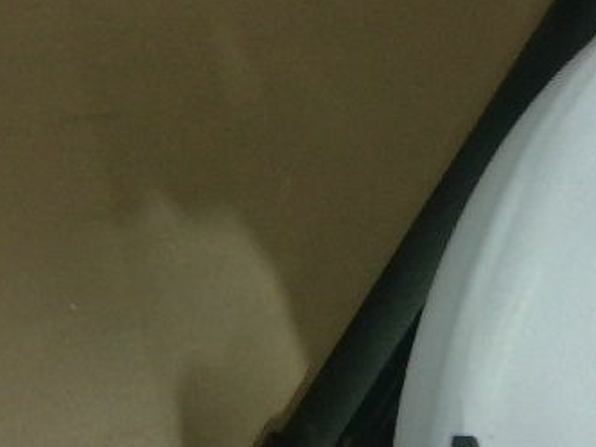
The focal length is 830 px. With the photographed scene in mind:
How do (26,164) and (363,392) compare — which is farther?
(363,392)

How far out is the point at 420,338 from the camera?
143 mm

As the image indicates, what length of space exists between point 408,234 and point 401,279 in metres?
0.01

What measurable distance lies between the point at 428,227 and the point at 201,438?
0.262ft

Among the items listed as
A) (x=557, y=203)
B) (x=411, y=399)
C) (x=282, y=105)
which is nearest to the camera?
(x=411, y=399)

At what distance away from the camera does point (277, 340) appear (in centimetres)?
21.5

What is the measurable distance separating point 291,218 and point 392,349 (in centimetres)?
4.1

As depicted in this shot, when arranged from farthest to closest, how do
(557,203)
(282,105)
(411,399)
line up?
(282,105), (557,203), (411,399)

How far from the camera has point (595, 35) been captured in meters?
0.19

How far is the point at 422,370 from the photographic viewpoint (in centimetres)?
13.9

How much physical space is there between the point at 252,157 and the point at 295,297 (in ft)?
0.13

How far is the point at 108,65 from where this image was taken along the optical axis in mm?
183

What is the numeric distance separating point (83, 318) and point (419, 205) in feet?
0.29

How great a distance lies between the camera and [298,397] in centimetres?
22.2

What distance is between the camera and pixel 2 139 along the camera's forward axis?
0.18m

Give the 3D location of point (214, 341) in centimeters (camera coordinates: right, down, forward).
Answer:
(-2.1, 3.0, 21.1)

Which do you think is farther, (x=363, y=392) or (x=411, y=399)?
(x=363, y=392)

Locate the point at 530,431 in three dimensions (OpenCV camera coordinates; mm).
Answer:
(50, 45, 179)

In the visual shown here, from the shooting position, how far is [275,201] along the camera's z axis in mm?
203

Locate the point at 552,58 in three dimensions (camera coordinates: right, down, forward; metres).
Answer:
(0.062, -0.040, 0.199)

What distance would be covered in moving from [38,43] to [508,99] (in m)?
0.11

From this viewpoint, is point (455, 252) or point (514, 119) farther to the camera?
point (514, 119)

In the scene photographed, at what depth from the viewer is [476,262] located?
0.459ft
